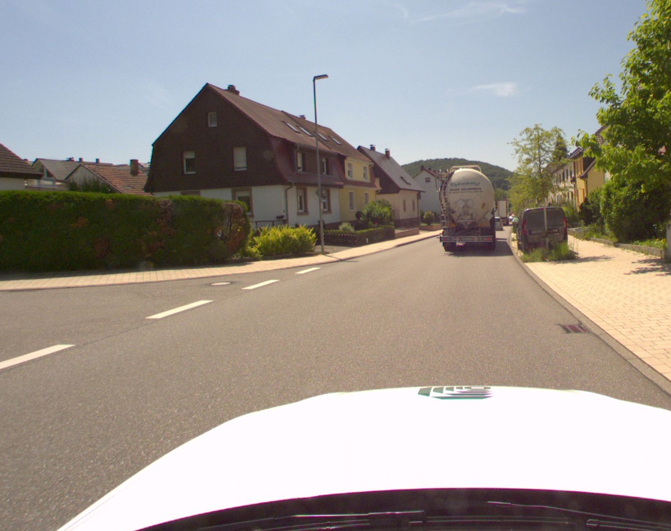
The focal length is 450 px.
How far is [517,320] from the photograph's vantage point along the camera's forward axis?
638 cm

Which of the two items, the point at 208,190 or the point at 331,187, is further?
the point at 331,187

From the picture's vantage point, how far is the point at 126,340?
7079mm

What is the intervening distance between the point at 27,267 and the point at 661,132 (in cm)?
1875

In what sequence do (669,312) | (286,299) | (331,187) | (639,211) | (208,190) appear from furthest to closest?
1. (331,187)
2. (208,190)
3. (639,211)
4. (286,299)
5. (669,312)

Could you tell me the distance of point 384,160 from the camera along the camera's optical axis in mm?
55419

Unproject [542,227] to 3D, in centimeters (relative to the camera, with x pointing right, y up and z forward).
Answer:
(787, 136, 1574)

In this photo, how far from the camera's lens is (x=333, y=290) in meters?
10.5

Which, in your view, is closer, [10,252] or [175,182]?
[10,252]

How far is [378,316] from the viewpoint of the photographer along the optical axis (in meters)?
7.38

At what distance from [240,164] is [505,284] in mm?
22176

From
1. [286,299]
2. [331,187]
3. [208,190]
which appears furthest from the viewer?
[331,187]

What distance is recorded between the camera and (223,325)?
7.61 metres

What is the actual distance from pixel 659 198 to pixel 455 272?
8.74m

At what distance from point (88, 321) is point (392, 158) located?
56660 millimetres

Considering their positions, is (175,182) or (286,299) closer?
(286,299)

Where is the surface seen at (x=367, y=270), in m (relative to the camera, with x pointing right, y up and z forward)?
(1.09, -0.14, 14.28)

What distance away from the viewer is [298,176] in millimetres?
28927

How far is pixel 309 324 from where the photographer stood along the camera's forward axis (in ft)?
23.7

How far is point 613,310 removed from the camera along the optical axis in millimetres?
6297

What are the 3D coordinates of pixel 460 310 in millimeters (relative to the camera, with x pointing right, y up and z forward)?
(2148, -766, 7480)

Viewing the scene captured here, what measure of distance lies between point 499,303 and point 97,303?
790 centimetres

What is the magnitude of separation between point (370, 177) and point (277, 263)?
84.7 feet
